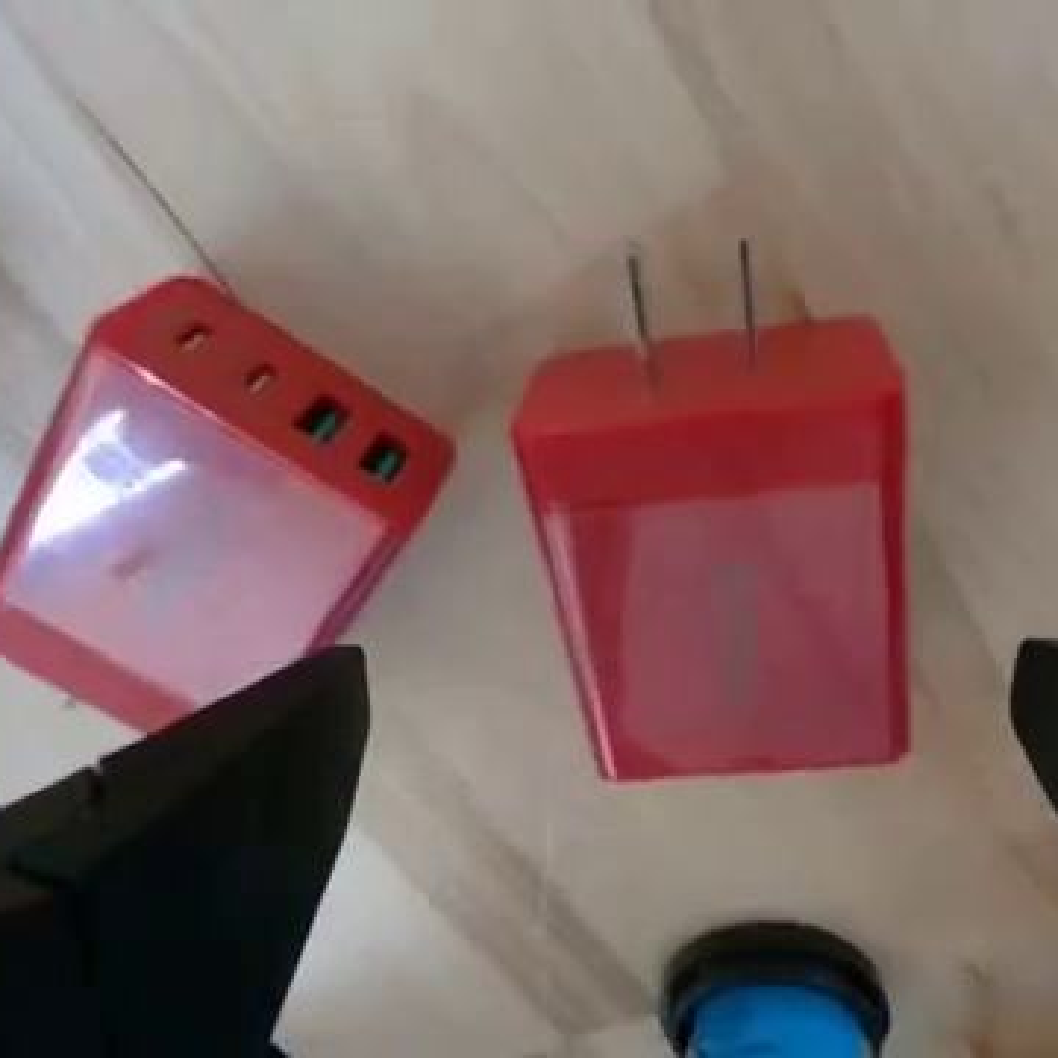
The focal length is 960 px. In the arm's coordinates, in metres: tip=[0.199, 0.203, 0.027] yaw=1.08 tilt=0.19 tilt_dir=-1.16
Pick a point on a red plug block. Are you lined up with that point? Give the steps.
Red plug block: pixel (236, 474)
Where the gripper would land: (709, 627)
Gap right in the image ~ -0.059 m
Gap up in the image ~ 0.019 m
Image right, in the arm's axes = (cos(yaw), sin(yaw)) = (cos(1.08), sin(1.08)) = (0.471, 0.882)
Image up, in the arm's axes = (-sin(yaw), cos(yaw)) = (-0.882, 0.471)
Move = gap right * image right + gap up * image up = -0.059 * (0.471, 0.882) + 0.019 * (-0.882, 0.471) = (-0.045, -0.043) m
Goal = tip + move = (0.199, 0.203) + (-0.045, -0.043) = (0.154, 0.160) m
Distance to move = sqrt((-0.045)**2 + (-0.043)**2) = 0.062 m
Lined up (within 0.02 m)? 0.062 >= 0.02, so no
